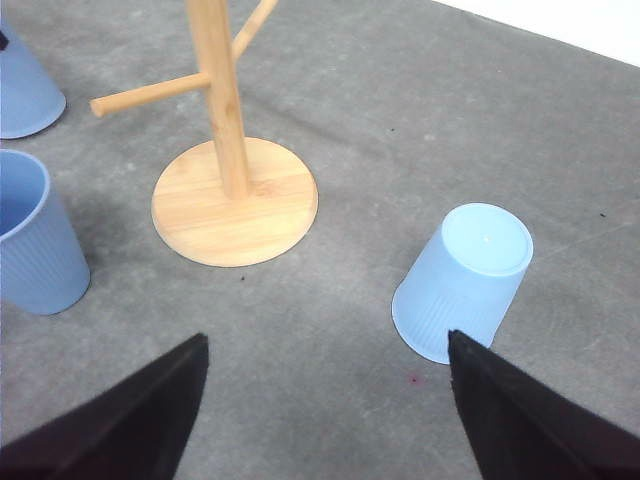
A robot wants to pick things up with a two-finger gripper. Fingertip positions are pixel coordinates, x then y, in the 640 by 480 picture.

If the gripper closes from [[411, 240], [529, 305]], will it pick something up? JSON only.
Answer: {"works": true}

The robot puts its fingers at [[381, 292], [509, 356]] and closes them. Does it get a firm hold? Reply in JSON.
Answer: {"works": false, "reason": "misses"}

